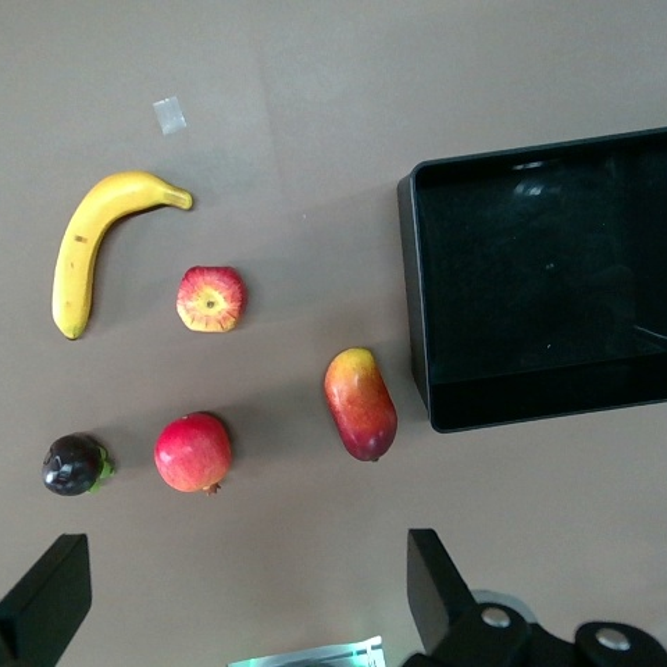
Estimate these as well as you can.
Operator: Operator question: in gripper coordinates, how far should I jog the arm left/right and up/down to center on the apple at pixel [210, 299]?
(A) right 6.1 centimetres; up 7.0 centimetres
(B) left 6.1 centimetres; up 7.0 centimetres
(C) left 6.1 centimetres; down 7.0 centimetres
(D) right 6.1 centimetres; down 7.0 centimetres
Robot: (B) left 6.1 centimetres; up 7.0 centimetres
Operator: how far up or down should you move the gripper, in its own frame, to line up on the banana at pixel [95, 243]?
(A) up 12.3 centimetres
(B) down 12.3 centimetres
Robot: (A) up 12.3 centimetres
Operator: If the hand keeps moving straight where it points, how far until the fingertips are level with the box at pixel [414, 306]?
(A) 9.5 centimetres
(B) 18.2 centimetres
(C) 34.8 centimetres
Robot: (C) 34.8 centimetres
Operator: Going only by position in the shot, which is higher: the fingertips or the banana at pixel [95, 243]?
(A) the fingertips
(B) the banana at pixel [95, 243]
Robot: (B) the banana at pixel [95, 243]
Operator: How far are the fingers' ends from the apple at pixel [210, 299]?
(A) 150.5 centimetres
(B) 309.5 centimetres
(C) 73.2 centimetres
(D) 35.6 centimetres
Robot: (D) 35.6 centimetres
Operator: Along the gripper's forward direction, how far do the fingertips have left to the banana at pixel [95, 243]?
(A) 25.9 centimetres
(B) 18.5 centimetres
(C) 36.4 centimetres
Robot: (C) 36.4 centimetres
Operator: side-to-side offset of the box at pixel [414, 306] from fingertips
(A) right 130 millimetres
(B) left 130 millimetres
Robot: (A) right 130 millimetres
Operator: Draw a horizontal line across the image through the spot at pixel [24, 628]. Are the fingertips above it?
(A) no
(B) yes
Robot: (B) yes
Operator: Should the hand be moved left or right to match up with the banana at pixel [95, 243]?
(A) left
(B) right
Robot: (A) left
